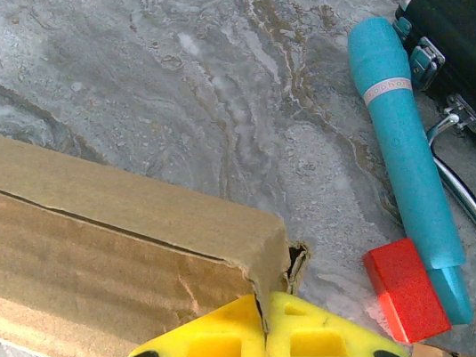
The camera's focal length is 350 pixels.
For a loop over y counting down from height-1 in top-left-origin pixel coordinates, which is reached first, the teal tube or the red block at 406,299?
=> the red block
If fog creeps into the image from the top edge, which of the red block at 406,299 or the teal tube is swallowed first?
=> the teal tube
